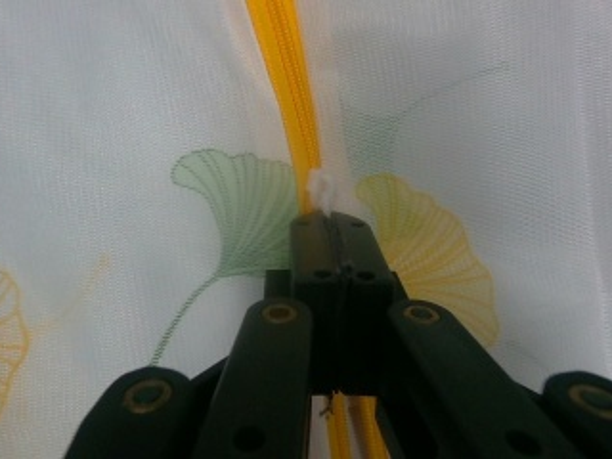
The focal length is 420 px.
What distance separates the surface at (371,155) from the camera? (in cm) Roughly is fine.
12 cm

Can you tell how far the surface at (482,318) is from the camera? (in cm) Roughly is fine.
13 cm

What's the difference between how far the surface at (106,113) is and how far the surface at (245,131) is from the camera? (in cm) Roughly is fine.
2 cm

How far away from the viewer does the surface at (595,65) sit? (in cm) Roughly is fine.
13 cm

Of the surface at (125,211) and the surface at (333,371), which lies nearer to the camera?
The surface at (333,371)

The surface at (482,318) and the surface at (125,211): distance? (in cm) Roughly is fine.
12 cm

